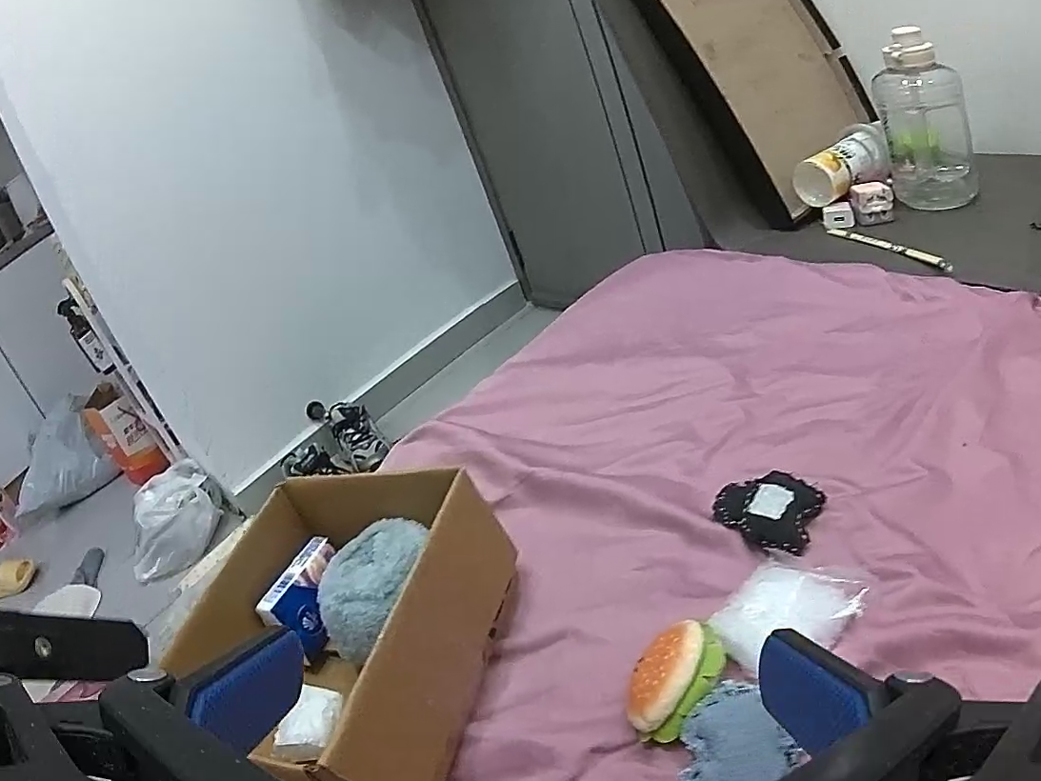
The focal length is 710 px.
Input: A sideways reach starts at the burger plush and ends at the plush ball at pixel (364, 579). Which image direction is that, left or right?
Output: Left.
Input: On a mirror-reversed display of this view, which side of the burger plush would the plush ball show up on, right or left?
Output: Right.
